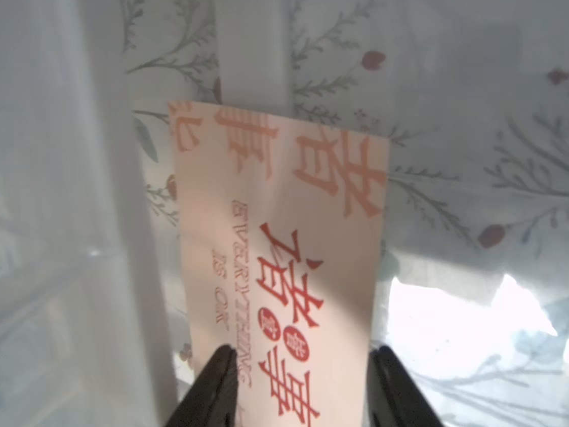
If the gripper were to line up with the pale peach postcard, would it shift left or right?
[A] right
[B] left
[B]
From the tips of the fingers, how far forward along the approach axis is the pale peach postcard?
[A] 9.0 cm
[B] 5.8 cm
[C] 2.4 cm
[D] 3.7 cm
[C]
